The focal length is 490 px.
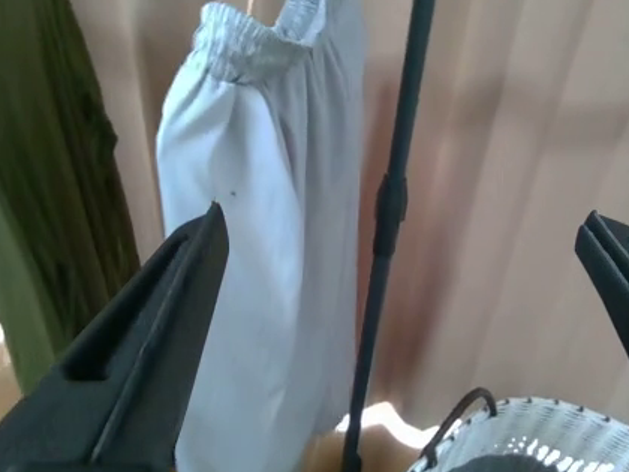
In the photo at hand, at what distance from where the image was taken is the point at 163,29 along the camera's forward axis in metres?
0.729

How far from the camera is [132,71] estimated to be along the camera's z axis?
0.774 meters

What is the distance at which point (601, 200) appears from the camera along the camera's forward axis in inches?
29.20

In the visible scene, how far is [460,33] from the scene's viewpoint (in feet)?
2.252

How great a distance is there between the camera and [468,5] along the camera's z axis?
2.167ft
